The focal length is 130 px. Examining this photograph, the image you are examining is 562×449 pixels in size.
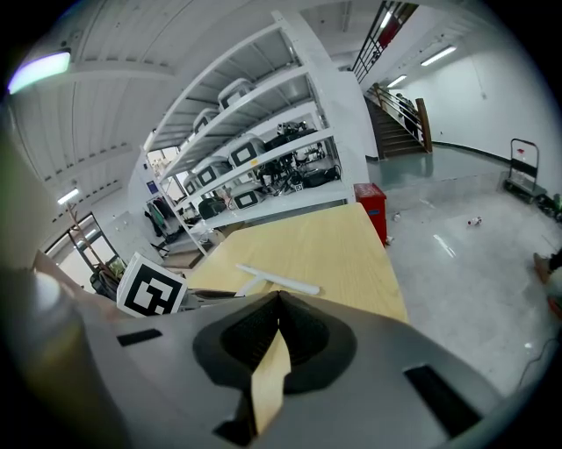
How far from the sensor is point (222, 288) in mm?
292

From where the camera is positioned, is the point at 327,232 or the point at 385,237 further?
the point at 385,237

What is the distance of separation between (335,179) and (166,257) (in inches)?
169.70

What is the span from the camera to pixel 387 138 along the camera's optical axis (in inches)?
82.97

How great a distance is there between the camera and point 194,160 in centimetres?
133.7

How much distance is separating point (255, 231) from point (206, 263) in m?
0.226

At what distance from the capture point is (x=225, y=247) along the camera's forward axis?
0.508 meters

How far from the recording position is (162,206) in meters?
3.156

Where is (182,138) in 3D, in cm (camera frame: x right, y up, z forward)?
(-130.8, 117.3, 131.6)

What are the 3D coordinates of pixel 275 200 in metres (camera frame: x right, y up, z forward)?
(-0.051, 0.245, 1.186)

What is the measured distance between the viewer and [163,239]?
3331 mm

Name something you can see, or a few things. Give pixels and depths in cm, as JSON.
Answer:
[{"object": "squeegee", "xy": [276, 280], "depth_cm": 24.1}]

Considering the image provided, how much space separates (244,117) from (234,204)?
0.816 meters

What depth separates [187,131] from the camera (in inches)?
47.84

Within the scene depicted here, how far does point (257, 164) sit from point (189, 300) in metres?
0.882

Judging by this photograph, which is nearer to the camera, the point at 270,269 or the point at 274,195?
the point at 270,269

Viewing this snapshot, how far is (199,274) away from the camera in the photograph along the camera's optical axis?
404mm

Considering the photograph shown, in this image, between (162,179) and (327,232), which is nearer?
(327,232)
